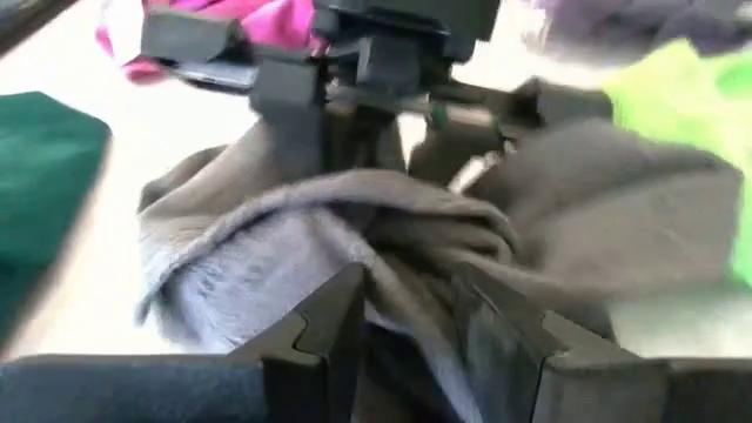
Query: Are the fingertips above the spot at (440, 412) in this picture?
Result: Yes.
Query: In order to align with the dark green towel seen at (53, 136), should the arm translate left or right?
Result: From what I can see, left.
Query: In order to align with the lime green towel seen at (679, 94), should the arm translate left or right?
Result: From what I can see, right.
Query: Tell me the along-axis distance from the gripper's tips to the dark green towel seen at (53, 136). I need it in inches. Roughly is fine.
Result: 5 in.
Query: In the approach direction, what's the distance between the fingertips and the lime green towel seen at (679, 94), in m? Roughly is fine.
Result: Looks like 0.08 m.
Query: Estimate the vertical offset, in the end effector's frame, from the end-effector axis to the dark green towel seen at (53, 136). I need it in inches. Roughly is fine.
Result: The gripper should go 1 in up.
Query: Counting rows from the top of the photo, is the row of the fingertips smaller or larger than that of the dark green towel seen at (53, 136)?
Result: The row number is larger for the fingertips.
